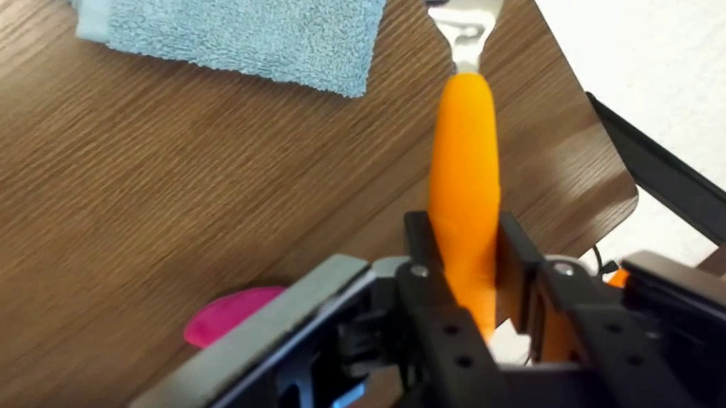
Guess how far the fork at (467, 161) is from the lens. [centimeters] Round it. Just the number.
16

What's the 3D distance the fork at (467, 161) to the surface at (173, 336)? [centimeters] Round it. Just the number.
27

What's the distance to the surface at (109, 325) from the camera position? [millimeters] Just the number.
344

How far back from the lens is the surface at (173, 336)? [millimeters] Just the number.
358

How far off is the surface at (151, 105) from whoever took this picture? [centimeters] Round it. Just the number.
31

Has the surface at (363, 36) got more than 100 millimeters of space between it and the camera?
Yep

